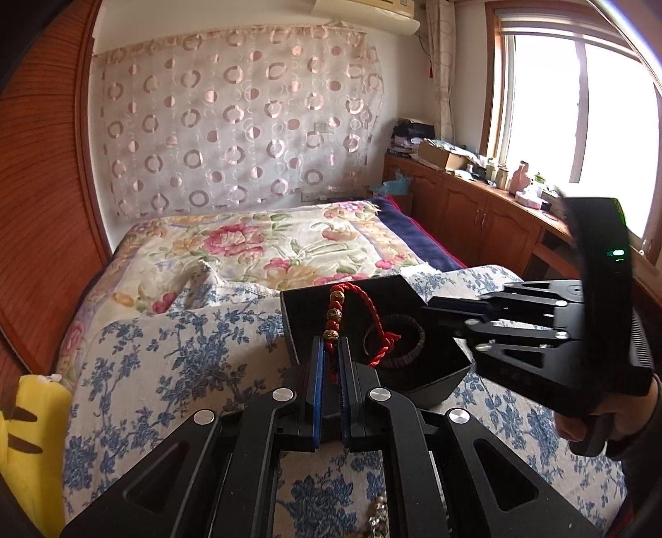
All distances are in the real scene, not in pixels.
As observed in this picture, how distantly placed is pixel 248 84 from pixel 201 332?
1.91 meters

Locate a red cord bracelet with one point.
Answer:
(351, 306)

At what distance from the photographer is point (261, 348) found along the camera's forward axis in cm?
24.6

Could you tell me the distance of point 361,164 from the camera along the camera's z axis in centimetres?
200.9

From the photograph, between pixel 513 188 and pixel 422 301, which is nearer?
pixel 422 301

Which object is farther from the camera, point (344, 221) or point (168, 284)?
point (344, 221)

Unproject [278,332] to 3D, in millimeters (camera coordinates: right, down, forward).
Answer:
(-56, 54, 266)

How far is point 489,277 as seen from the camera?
38.0 cm

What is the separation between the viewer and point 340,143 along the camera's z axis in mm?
1858

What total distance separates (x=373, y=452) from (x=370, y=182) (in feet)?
7.45

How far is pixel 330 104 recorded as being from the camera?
164.7cm

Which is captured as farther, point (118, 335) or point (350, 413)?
point (118, 335)

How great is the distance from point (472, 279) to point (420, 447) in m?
0.38

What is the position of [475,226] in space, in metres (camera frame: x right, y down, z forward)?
(0.895, -0.341, 1.366)

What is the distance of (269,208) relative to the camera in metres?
2.00

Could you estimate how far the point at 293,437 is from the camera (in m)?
0.07

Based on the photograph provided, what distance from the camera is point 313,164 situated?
6.260 feet

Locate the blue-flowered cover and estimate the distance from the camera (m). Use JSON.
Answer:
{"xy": [165, 351], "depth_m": 0.226}

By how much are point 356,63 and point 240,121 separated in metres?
1.04
